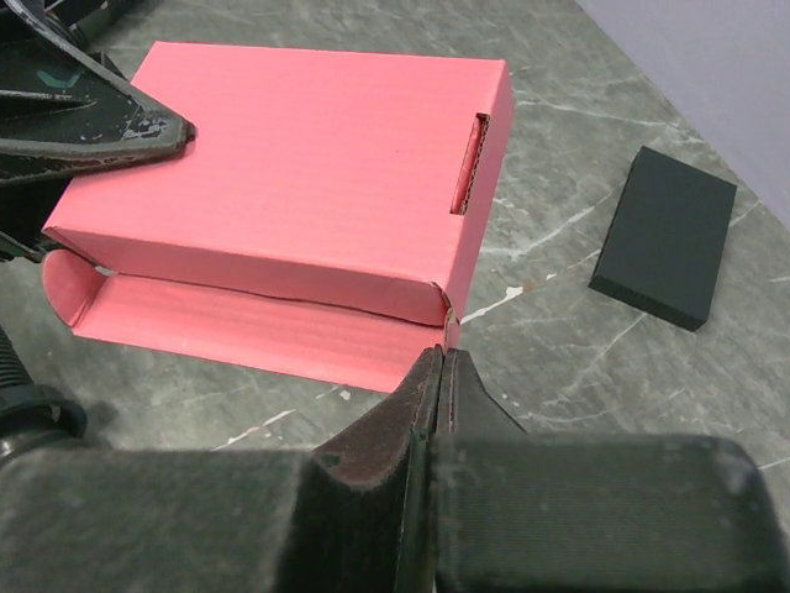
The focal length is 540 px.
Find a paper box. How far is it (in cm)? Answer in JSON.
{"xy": [285, 243], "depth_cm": 14.5}
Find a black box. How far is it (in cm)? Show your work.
Position in the image: (656, 271)
Edges: (613, 219), (720, 258)
Span in pixels = sqrt((720 - 613)**2 + (258 - 219)**2) = 114 px
True span ~ 10.0 cm
Depth = focal length * true span / span in pixels = 540 * 10.0 / 114 = 47.4 cm
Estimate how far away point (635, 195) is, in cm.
49.3
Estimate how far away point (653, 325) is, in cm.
46.5
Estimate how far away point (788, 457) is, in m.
0.43
